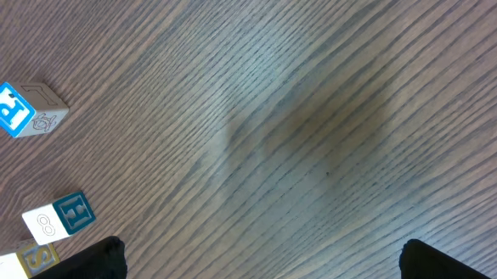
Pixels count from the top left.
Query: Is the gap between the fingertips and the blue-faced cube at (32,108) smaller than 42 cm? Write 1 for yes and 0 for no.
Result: 1
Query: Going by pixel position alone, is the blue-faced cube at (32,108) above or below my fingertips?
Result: above
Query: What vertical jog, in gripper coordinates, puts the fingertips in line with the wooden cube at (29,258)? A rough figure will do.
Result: down 11 cm
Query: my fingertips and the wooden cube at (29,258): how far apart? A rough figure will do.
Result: 26 cm
